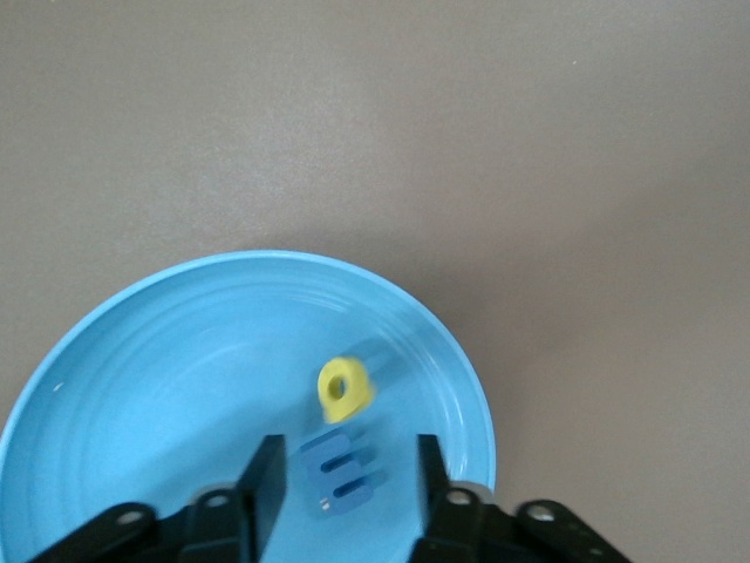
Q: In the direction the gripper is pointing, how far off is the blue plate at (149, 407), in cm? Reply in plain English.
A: Something like 2.5 cm.
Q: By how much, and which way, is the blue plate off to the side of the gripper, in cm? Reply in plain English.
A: 8.6 cm left to line up with the blue plate.
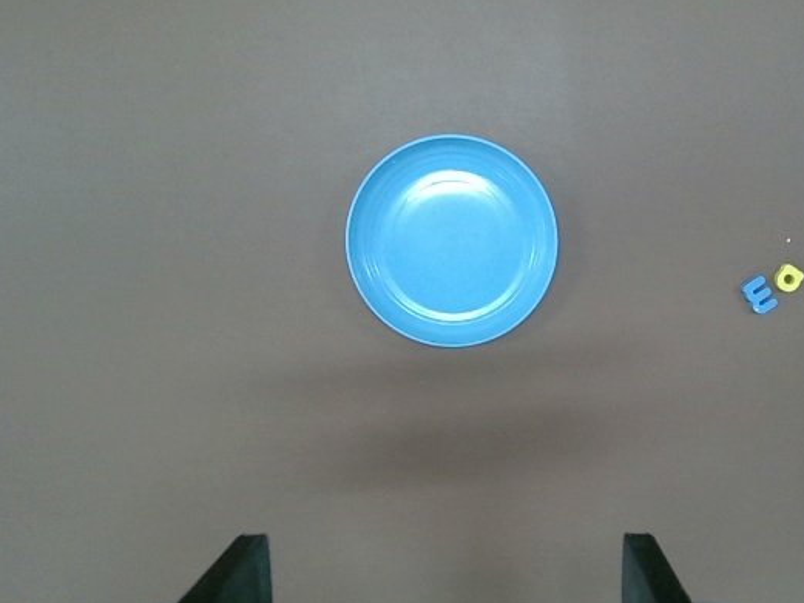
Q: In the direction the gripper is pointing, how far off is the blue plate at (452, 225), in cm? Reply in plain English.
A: Something like 42.0 cm.
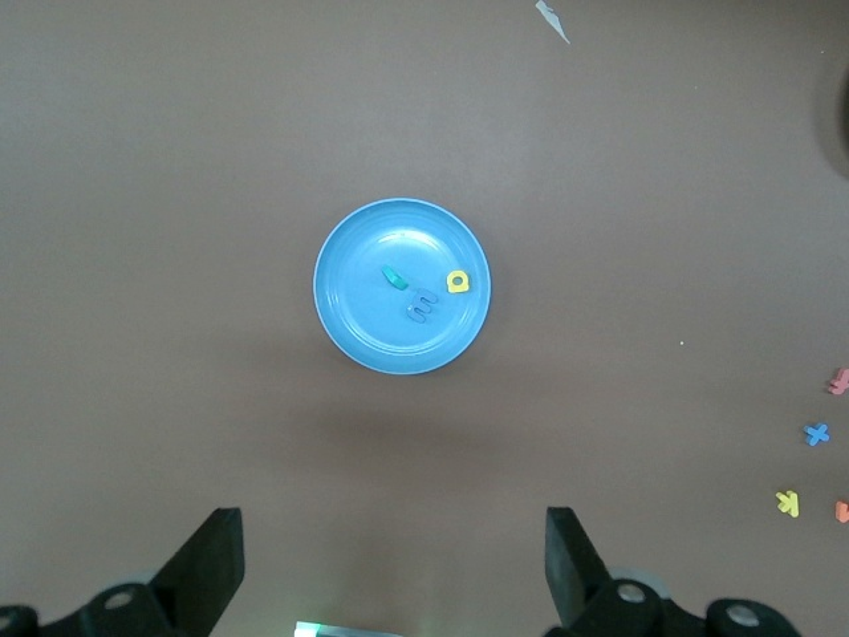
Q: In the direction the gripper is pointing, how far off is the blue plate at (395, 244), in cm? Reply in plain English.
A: Something like 43.0 cm.
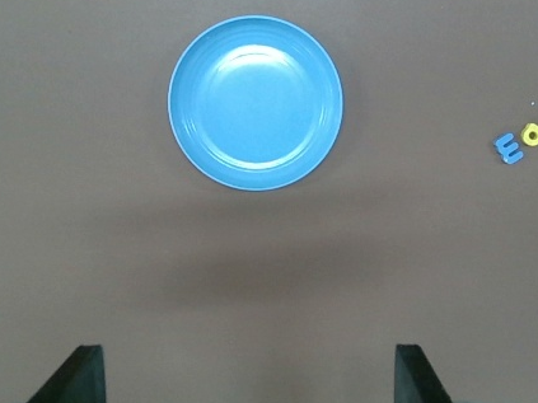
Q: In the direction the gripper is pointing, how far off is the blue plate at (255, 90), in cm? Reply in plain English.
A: Something like 42.0 cm.
